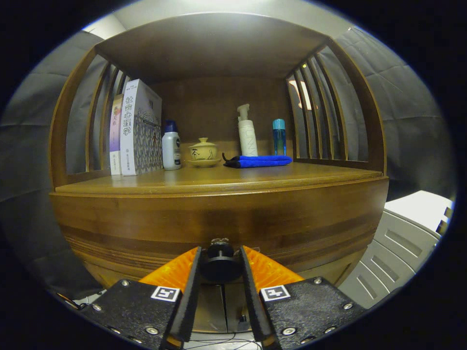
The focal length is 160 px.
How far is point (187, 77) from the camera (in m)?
0.433
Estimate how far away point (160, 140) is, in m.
0.421
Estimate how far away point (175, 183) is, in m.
0.168
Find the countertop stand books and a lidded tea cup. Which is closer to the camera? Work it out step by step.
Countertop stand books: at (135, 129), depth ≈ 27.4 cm
Lidded tea cup: at (204, 152), depth ≈ 36.7 cm
Compare the depths: 27.4 < 36.7
Closer to the camera: countertop stand books
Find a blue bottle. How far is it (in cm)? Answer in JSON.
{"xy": [279, 137], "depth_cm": 39.8}
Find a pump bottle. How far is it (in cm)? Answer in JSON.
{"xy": [247, 134], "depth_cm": 40.1}
